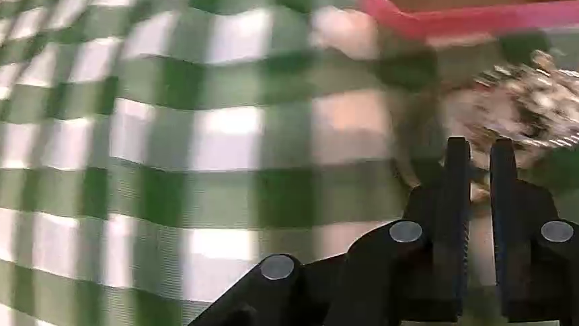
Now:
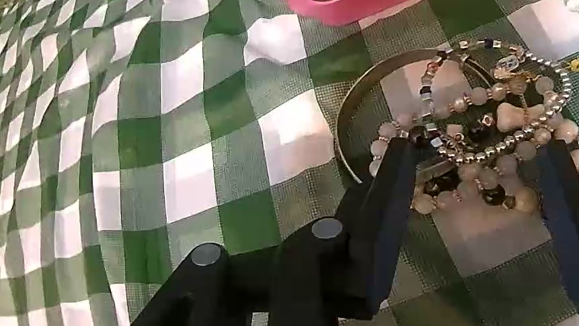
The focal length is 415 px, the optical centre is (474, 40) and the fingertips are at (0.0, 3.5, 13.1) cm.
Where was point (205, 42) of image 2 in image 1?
[269, 9]
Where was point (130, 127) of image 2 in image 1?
[170, 66]
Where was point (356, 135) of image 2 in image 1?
[416, 143]
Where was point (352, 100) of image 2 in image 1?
[416, 111]
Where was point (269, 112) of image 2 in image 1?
[326, 96]
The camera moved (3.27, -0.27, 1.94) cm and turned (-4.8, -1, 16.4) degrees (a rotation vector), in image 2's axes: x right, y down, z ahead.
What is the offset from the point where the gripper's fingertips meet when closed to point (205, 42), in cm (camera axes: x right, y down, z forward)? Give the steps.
Match in image 1: (269, 9)
Lens distortion: too large to triangulate
Estimated depth ≈ 18.3 cm
Right of the camera ≈ -14.1 cm
Down from the camera ≈ 0.1 cm
From the fingertips = (right, down, depth) − fingertips = (-14.1, 0.1, 18.3) − (0.0, 3.5, 13.1) = (-14.1, -3.4, 5.2) cm
Between the fingers? no
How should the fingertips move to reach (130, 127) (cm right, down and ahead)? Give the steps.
Match in image 1: (170, 66)
Lens distortion: too large to triangulate
Estimated depth ≈ 15.2 cm
Right of the camera ≈ -17.4 cm
Down from the camera ≈ 4.4 cm
From the fingertips = (right, down, depth) − fingertips = (-17.4, 4.4, 15.2) − (0.0, 3.5, 13.1) = (-17.4, 0.9, 2.1) cm
Between the fingers? no
